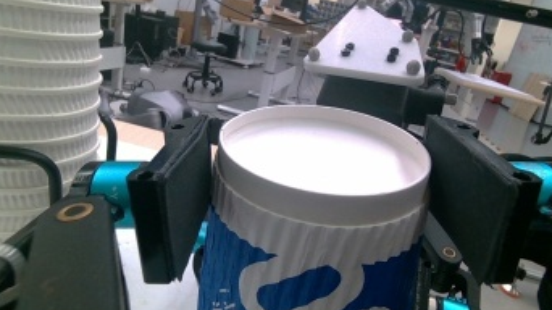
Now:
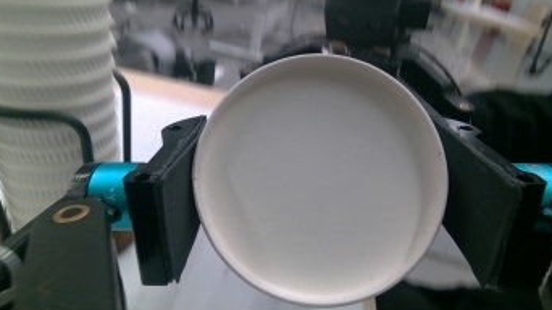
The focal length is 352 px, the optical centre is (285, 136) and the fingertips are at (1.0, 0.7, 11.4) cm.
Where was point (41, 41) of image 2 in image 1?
[19, 73]
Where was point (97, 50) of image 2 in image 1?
[80, 87]
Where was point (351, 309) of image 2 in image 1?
out of view
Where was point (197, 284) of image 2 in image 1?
out of view
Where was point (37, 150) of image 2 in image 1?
[0, 191]
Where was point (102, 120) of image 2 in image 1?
[79, 161]
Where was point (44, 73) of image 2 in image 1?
[18, 106]
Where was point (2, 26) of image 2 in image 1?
out of view
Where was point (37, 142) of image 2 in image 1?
[1, 182]
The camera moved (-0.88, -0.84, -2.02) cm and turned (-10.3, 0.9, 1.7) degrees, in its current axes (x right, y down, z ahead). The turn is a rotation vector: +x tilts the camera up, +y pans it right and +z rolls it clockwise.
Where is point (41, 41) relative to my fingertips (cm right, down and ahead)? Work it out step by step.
Match in image 1: (19, 73)
Lens distortion: small
With the camera's turn undone = (19, 73) rotated by (10.3, -0.9, -1.7) degrees = (-6, 12)
Shift in x = -6 - 41 = -47 px
Pixels from centre = -6 - 285 = -291 px
Depth = (focal length * move right - pixels from centre * move ahead) / shift = (352 * (-0.88) - (-291) * (-2.02)) / (-47) = (-309.76 - 587.82) / (-47) = -897.58 / (-47) = 19.1 cm
Right of the camera ≈ -13.4 cm
Down from the camera ≈ -5.3 cm
From the fingertips = (right, down, depth) - fingertips = (-13.4, -5.3, 19.1) - (1.0, 0.7, 11.4) = (-14.4, -6.0, 7.7) cm
If I closed now, would that point be between the fingertips? no
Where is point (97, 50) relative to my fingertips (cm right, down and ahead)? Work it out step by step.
Match in image 1: (80, 87)
Lens distortion: small
With the camera's turn undone = (80, 87) rotated by (10.3, -0.9, -1.7) degrees = (61, 26)
Shift in x = 61 - 97 = -36 px
Pixels from centre = 61 - 285 = -224 px
Depth = (focal length * move right - pixels from centre * move ahead) / shift = (352 * (-0.88) - (-224) * (-2.02)) / (-36) = (-309.76 - 452.48) / (-36) = -762.24 / (-36) = 21.2 cm
Right of the camera = (x - centre x) * depth / focal length = (97 - 285) * 21.2 / 352 = -11.3 cm
Down from the camera = (y - centre y) * depth / focal length = (50 - 136) * 21.2 / 352 = -5.2 cm
From the fingertips = (right, down, depth) - fingertips = (-11.3, -5.2, 21.2) - (1.0, 0.7, 11.4) = (-12.3, -5.9, 9.8) cm
If I closed now, would that point be between the fingertips? no
